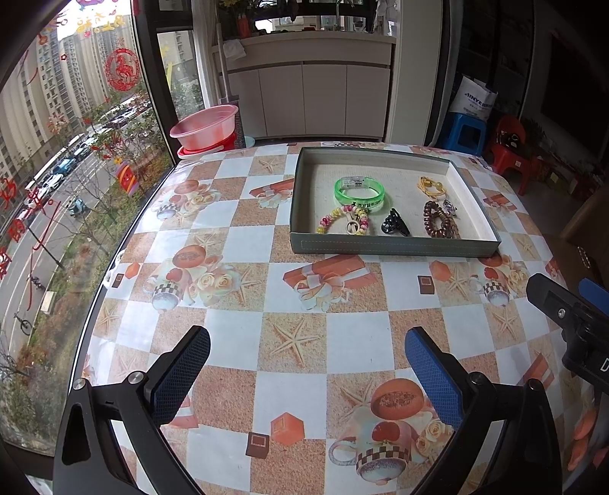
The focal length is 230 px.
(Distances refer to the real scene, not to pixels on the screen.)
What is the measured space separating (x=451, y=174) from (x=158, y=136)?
1.40 metres

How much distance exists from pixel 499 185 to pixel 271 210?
0.51 metres

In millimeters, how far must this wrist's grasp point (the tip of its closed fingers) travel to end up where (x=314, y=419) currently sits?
118

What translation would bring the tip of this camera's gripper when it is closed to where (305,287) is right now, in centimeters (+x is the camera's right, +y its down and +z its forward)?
(-0.2, -0.5, 13.0)

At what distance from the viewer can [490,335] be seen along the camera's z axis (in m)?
0.21

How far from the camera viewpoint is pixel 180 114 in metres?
1.14

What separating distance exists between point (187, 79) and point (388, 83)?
1.36 m

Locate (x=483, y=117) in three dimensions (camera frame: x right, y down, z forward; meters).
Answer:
(1.266, -1.030, 1.090)

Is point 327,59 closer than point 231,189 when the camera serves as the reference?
No

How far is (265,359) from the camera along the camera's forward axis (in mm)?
213

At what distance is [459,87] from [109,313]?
1996mm

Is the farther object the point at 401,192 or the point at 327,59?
the point at 327,59

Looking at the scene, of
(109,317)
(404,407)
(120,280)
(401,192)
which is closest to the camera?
(404,407)

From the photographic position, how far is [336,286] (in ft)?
0.85

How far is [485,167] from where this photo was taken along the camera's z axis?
0.43 m

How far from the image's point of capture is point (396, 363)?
0.20m

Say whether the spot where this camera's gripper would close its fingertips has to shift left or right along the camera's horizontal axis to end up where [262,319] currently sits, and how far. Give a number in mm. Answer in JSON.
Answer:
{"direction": "left", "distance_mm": 46}

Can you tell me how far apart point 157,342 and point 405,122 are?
1.70m

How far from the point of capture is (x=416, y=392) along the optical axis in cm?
18.3

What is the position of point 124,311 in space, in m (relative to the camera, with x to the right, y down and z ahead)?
(-0.248, 0.070, 0.243)

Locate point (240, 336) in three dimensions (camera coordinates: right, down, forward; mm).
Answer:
(-69, 79, 228)

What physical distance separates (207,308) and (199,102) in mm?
1746

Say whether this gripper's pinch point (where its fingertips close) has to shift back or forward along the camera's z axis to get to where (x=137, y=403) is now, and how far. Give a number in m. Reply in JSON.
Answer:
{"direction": "back", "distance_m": 0.082}

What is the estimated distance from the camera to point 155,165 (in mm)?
1040

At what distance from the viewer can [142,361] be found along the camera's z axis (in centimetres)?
20.5

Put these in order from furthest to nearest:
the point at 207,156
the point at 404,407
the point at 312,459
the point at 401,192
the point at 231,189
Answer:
the point at 207,156
the point at 231,189
the point at 401,192
the point at 404,407
the point at 312,459

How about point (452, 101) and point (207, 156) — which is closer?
point (207, 156)
